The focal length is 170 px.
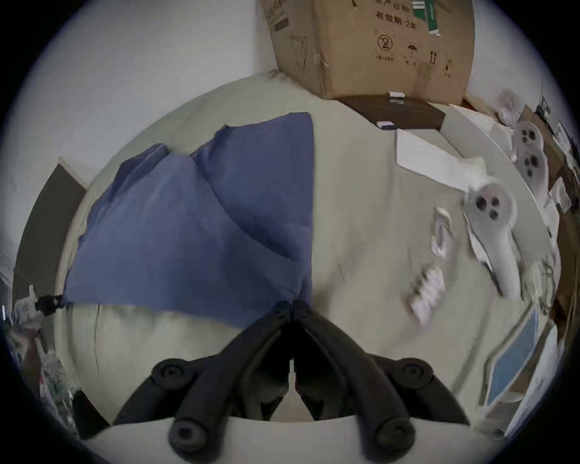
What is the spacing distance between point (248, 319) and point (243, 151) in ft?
0.67

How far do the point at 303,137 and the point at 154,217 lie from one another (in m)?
0.25

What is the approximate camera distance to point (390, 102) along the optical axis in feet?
0.84

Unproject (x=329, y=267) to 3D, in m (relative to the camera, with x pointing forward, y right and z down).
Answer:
(0.129, 0.030, 0.027)

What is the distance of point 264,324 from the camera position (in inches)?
3.19

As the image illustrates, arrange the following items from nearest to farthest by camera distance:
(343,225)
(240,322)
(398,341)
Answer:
(398,341)
(240,322)
(343,225)

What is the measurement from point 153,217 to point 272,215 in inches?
7.68

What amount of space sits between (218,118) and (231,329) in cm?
40.6

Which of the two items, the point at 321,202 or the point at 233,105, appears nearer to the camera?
the point at 321,202

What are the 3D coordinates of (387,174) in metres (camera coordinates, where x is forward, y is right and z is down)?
(0.162, 0.107, -0.063)

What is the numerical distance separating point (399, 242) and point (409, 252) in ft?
0.04

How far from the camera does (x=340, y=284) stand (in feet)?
0.40

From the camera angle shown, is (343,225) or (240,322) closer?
(240,322)

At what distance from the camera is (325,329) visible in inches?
2.94

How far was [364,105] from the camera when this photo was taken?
25.3 centimetres

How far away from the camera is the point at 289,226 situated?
156 mm

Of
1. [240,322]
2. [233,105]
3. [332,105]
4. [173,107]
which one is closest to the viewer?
[240,322]

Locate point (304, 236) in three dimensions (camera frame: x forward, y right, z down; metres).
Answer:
(0.145, 0.013, 0.004)

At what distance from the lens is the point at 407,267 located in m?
0.12

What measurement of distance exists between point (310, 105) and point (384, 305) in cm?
34.2

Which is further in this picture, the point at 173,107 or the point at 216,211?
the point at 173,107

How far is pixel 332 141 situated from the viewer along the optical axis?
7.90 inches

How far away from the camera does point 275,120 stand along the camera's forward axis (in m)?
0.24
